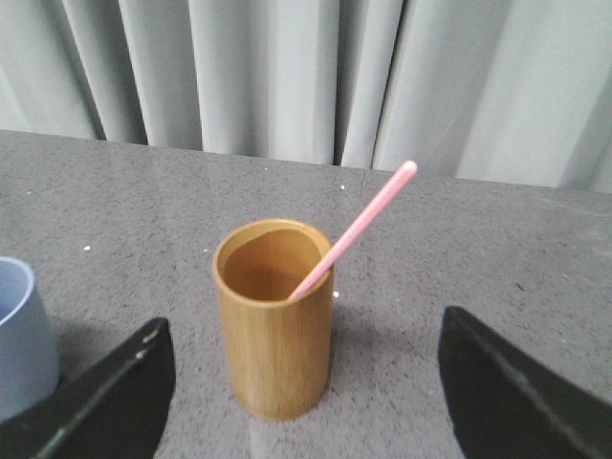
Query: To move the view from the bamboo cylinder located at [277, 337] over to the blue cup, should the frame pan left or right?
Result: Left.
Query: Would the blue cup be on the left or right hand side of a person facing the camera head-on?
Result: Right.
